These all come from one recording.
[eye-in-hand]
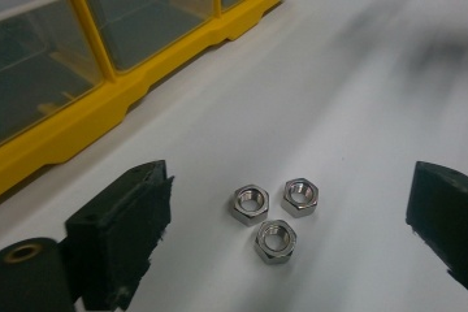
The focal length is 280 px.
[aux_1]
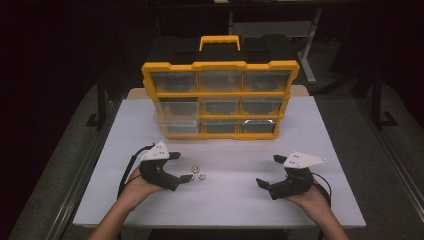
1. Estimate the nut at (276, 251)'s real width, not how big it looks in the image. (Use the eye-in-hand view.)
22 millimetres.
